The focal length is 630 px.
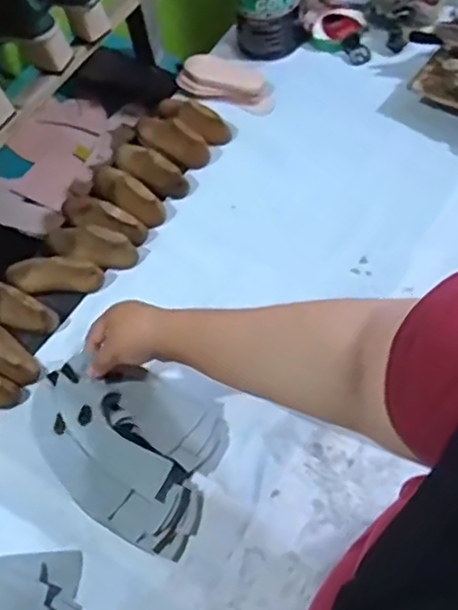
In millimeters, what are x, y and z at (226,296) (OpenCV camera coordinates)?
(-3, -11, 915)

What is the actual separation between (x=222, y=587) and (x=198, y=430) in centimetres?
18.0

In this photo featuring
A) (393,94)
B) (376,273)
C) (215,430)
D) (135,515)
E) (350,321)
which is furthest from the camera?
(393,94)

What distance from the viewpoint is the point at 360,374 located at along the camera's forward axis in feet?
1.700

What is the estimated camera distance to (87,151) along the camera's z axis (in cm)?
122.5

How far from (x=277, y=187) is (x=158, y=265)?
8.67 inches

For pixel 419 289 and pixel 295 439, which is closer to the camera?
pixel 295 439

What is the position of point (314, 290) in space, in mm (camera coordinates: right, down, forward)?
(119, -20, 876)

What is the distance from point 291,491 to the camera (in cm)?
72.1

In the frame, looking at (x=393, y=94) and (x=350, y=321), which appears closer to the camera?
(x=350, y=321)

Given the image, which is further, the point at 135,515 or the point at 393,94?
the point at 393,94

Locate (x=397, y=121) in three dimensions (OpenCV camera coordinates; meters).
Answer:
(0.256, -0.278, 0.977)

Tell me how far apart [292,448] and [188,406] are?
134 mm

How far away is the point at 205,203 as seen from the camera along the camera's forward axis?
951 mm

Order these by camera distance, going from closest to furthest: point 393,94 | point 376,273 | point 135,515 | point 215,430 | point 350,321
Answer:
point 350,321 < point 135,515 < point 215,430 < point 376,273 < point 393,94

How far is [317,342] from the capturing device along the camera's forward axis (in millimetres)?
540

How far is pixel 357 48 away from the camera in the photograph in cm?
107.1

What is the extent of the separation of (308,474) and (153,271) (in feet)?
1.223

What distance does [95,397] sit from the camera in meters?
0.707

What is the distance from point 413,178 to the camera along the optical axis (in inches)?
37.35

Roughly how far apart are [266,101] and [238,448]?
22.21 inches

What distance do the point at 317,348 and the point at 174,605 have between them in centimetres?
34.2

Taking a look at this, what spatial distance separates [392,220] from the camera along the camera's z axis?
913 mm
